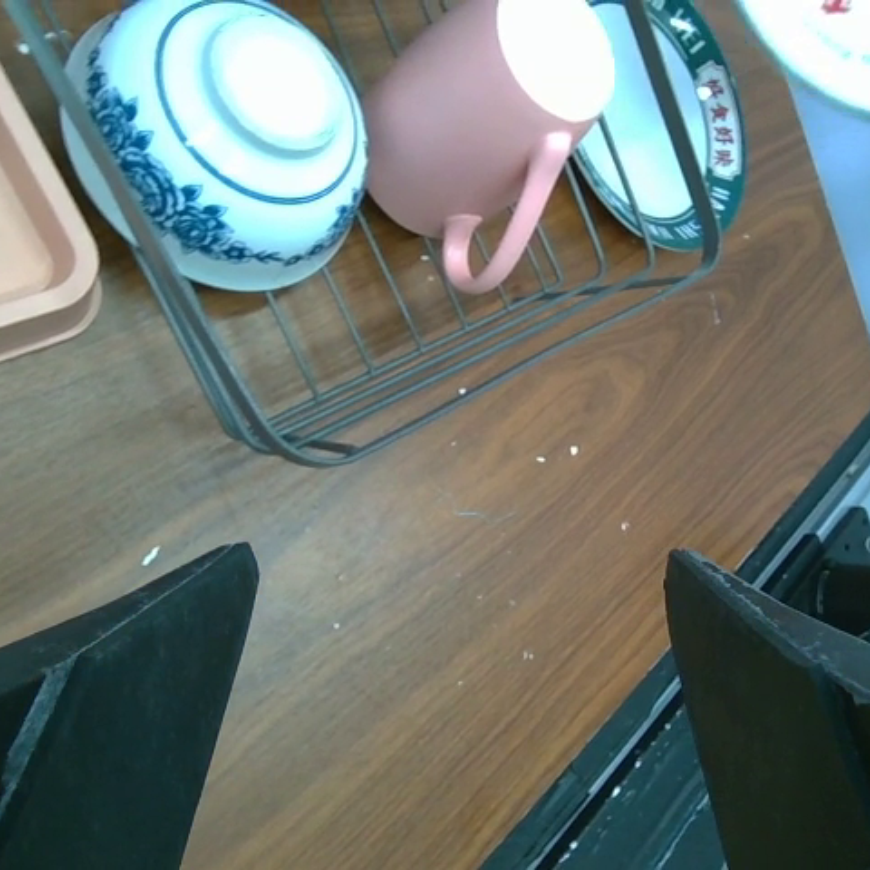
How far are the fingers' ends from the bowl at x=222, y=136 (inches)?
7.0 inches
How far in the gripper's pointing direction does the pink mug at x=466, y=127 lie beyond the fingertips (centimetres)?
19.6 centimetres
